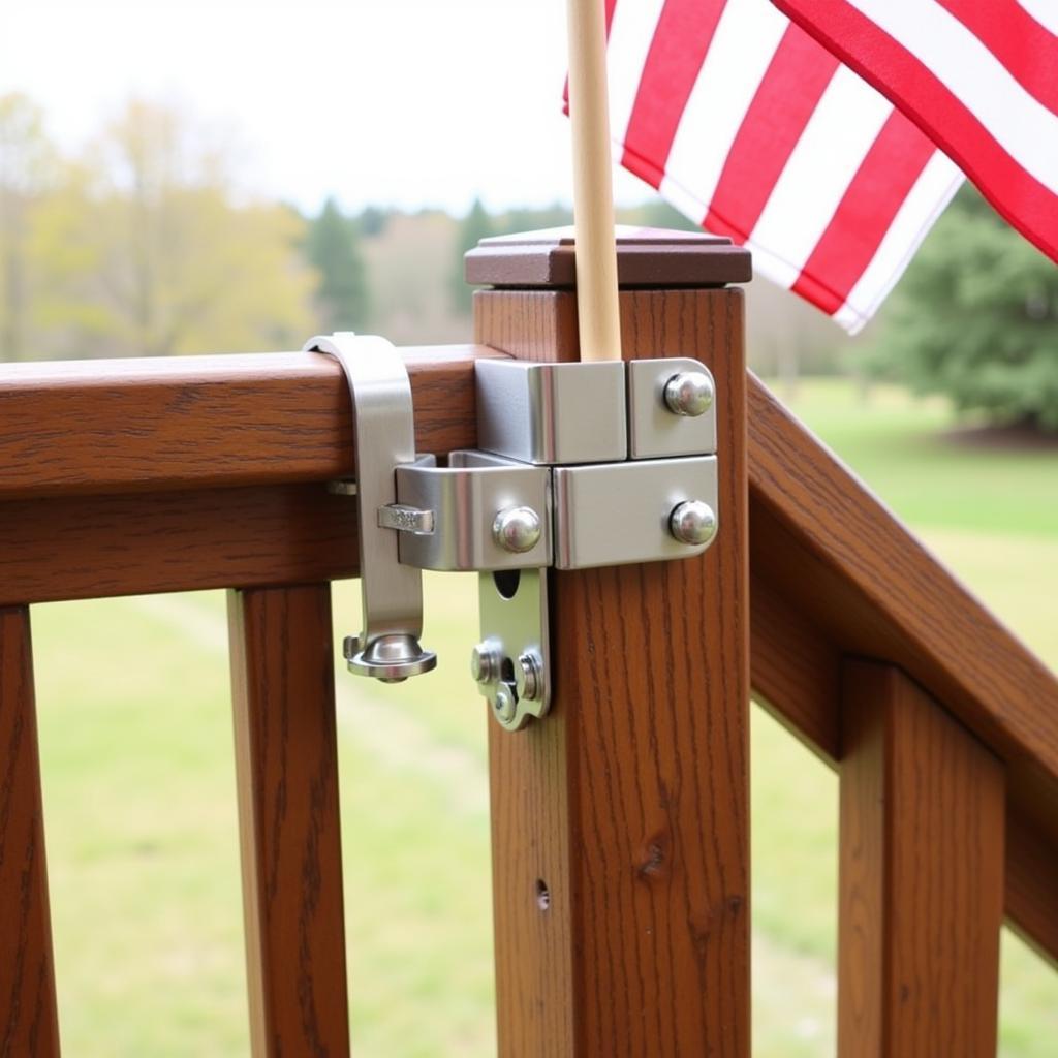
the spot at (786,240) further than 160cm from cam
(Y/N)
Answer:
N
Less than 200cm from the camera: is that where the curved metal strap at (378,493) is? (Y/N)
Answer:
Y
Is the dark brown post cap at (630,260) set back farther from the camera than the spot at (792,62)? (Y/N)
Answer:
N
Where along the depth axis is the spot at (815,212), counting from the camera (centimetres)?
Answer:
114.9
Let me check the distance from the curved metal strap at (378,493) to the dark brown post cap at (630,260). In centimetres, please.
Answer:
13.9
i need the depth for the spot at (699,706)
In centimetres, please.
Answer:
89.8
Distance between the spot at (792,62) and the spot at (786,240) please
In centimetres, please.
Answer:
9.5
